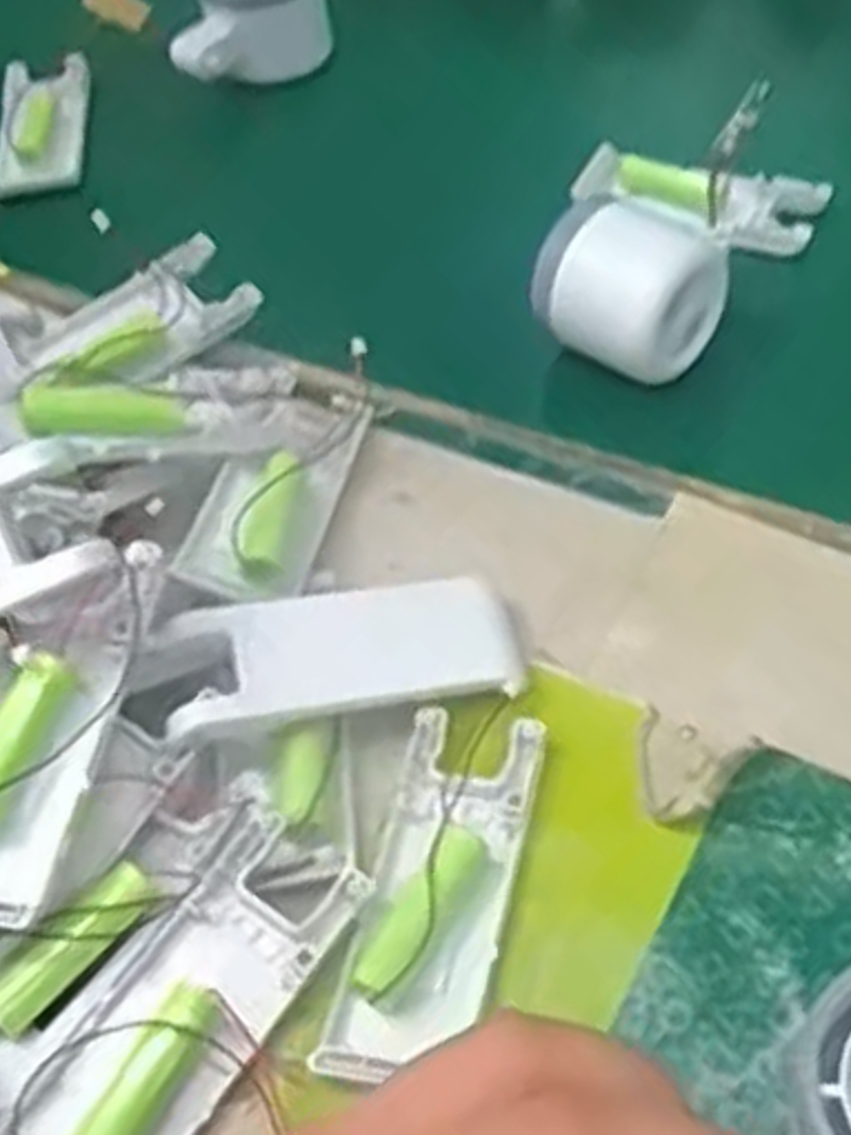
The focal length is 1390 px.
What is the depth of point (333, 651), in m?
0.402
